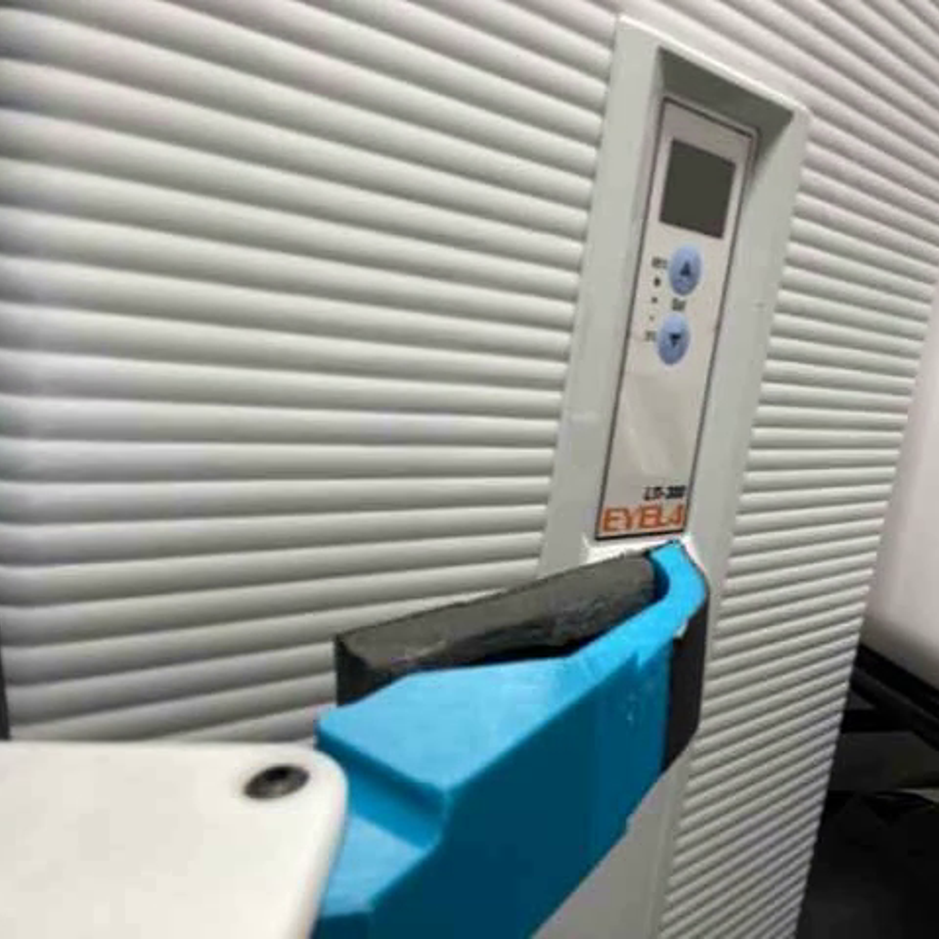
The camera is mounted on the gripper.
What depth would a depth sensor at the camera report for the control panel @ (x=681, y=323)? (Unit: centimetres) A rough figure will do.
Answer:
24 cm
how long is the control panel @ (x=681, y=323) actually, not in the image
(Unit: centimetres) A rough figure will do.
Answer:
12 cm
